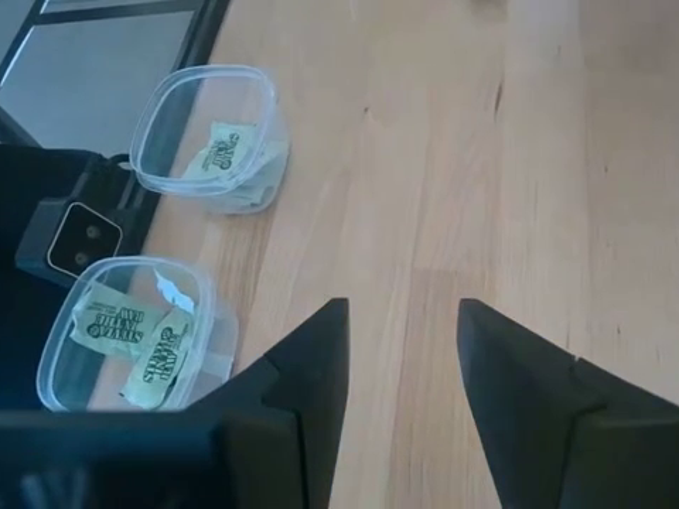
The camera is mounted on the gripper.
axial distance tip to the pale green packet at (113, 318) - 123 millimeters
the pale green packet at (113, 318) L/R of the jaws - left
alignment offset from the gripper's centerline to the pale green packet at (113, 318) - 144 millimeters left and 64 millimeters down
